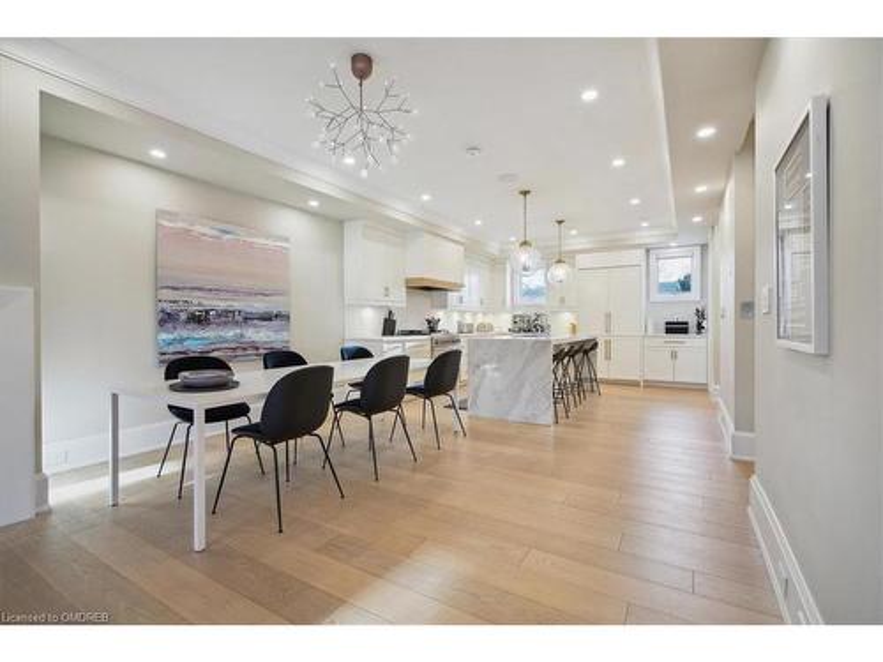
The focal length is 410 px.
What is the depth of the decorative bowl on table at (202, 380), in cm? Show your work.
Edge pixels: (178, 380), (234, 377)
Actual span ≈ 30.5 cm
Apparent span = √((234 - 178)² + (380 - 377)²) = 56 px
Distance from the camera = focal length · actual span / apparent span = 410 · 30.5 / 56 = 223.3 cm
